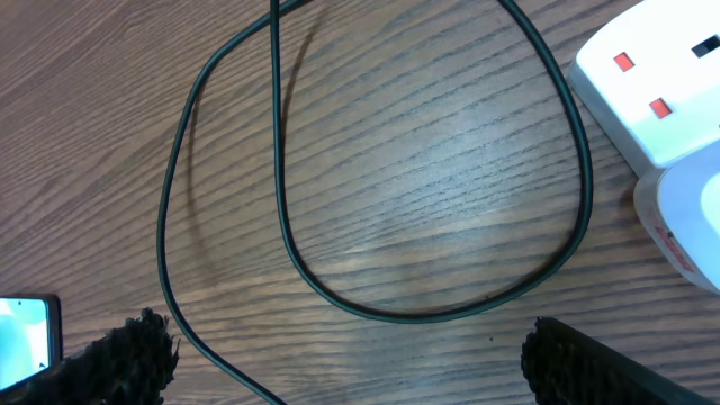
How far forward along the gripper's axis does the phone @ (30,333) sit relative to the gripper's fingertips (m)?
0.152 m
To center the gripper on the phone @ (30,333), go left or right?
left
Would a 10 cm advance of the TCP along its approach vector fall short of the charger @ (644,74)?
no
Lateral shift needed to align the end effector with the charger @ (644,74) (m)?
0.109 m to the right
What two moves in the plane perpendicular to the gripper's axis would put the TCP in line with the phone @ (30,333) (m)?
0.269 m to the left, then 0.152 m down
